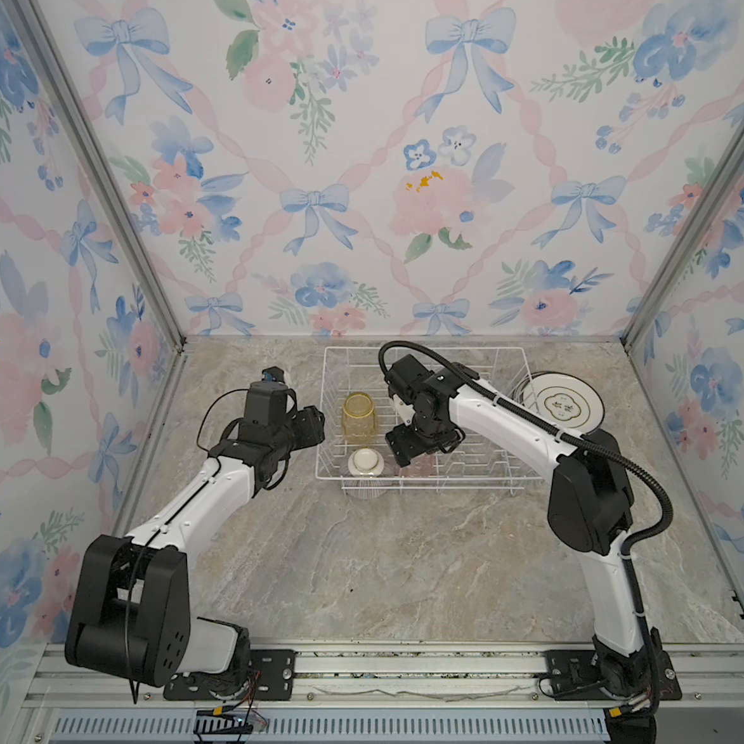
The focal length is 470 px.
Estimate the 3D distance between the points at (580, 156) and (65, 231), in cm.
96.0
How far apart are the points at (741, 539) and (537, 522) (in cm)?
37.4
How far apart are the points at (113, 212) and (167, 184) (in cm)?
12.3
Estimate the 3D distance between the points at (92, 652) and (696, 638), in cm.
89.3
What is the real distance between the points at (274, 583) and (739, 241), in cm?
107.3
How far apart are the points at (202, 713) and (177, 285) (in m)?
0.88
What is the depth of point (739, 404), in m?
0.90
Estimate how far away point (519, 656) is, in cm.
78.5
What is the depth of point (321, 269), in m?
1.10
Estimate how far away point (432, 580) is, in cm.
85.5
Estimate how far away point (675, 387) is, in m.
1.09
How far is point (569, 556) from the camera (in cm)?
88.3
